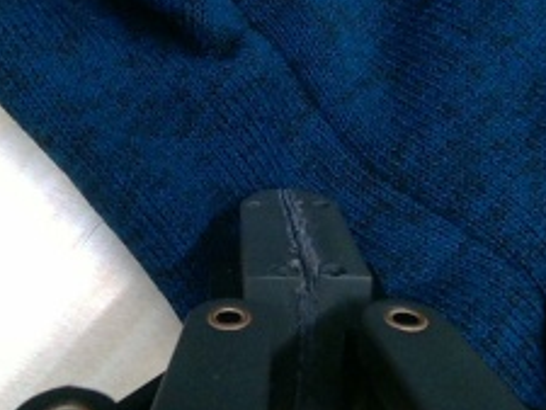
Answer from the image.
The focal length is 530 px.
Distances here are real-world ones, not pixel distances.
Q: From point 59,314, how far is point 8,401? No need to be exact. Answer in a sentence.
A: The real-world distance between point 59,314 and point 8,401 is approximately 20 mm.
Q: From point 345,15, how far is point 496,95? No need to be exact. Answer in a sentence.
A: The real-world distance between point 345,15 and point 496,95 is approximately 40 mm.
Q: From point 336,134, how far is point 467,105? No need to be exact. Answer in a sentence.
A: The real-world distance between point 336,134 and point 467,105 is approximately 32 mm.
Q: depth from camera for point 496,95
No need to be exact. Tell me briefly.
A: The distance between the lens and point 496,95 is 125 mm.
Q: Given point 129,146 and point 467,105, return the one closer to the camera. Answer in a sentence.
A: Of point 129,146 and point 467,105, the camera is closer to point 129,146.
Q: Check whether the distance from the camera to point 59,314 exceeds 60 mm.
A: yes
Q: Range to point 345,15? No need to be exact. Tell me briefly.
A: The camera is separated from point 345,15 by 127 mm.
